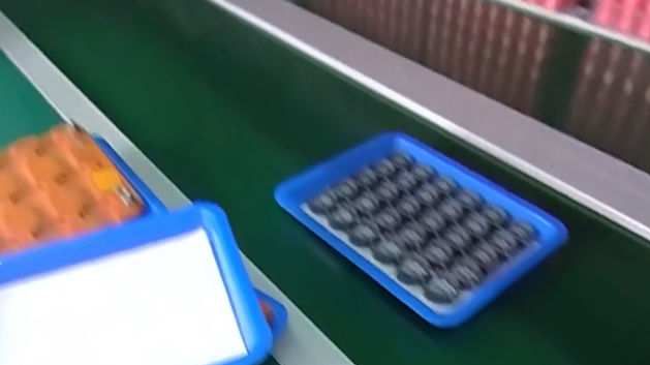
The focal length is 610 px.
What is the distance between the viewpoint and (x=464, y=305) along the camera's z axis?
1.548 feet

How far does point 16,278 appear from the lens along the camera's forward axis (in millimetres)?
455

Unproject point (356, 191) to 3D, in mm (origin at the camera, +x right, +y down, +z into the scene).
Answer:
(30, 9, 597)

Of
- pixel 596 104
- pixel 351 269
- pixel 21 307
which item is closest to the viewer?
pixel 21 307

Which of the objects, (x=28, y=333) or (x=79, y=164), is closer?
(x=28, y=333)

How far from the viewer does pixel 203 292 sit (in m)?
0.52

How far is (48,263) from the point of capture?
0.46 m

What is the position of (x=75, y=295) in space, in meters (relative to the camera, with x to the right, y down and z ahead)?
(-0.195, 0.088, 0.479)

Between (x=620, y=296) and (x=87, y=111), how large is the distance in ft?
2.70

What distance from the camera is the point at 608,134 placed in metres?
0.98

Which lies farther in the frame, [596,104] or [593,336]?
[596,104]

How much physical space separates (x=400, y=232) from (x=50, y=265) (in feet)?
0.94

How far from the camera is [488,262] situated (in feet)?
1.70

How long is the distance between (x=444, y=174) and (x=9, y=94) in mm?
701

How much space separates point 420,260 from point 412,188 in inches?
3.80

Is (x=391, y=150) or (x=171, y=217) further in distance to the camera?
(x=391, y=150)

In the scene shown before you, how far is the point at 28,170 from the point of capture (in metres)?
0.58

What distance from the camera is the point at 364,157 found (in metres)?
0.62

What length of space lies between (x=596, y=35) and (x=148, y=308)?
0.78 m

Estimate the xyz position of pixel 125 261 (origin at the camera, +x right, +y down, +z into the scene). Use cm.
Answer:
(-15.6, 6.2, 48.1)

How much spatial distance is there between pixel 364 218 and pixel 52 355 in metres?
0.28

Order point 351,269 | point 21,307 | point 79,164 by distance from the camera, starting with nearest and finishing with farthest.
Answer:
point 21,307
point 79,164
point 351,269

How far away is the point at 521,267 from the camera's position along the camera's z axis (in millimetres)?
498
